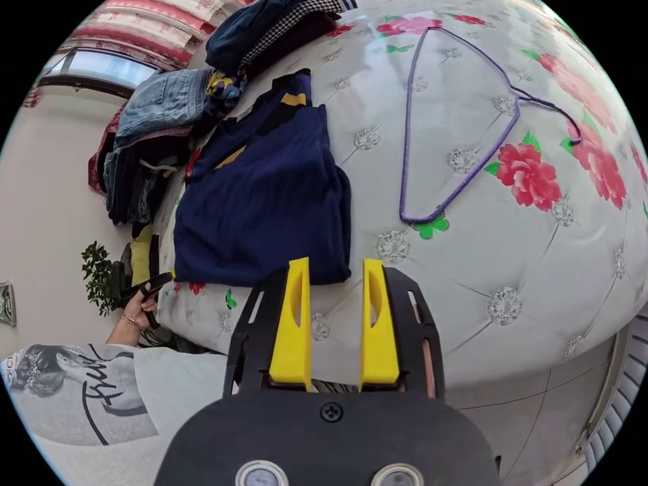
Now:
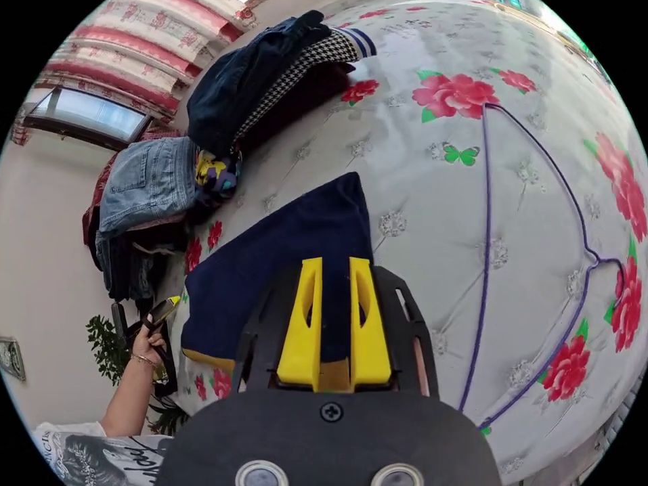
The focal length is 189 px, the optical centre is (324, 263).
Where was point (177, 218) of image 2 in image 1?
[184, 132]
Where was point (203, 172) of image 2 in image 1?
[214, 85]
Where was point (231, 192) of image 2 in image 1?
[234, 101]
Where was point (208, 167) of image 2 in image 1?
[218, 81]
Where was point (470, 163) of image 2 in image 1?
[404, 52]
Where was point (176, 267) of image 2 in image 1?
[175, 183]
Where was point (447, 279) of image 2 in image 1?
[377, 100]
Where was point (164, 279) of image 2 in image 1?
[163, 201]
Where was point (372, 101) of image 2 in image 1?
[348, 34]
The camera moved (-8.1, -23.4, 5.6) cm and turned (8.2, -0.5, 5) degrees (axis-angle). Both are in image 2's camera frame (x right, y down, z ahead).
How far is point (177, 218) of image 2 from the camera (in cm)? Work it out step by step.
Match in image 1: (184, 132)
Lens distortion: too large to triangulate
Estimated depth: about 53.2 cm
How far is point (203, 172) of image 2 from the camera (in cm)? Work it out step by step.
Match in image 1: (214, 85)
Lens distortion: too large to triangulate
Estimated depth: about 37.7 cm
